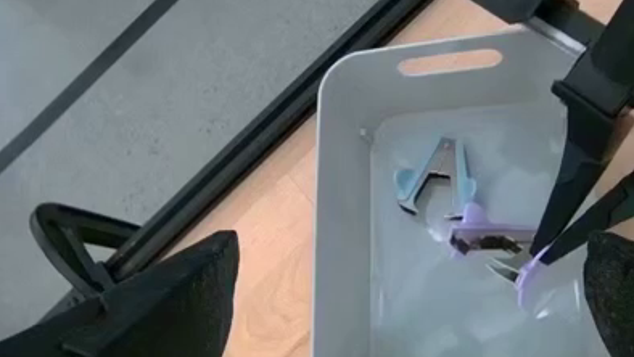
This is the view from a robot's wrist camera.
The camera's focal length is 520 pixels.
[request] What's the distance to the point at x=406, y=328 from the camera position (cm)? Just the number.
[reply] 31.2
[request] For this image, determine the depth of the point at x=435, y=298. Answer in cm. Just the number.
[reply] 31.1
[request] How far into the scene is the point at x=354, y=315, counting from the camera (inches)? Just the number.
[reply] 11.7
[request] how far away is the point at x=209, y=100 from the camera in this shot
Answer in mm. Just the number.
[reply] 1463
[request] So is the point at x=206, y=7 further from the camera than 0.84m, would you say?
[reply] Yes.
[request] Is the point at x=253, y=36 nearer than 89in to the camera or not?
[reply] Yes.
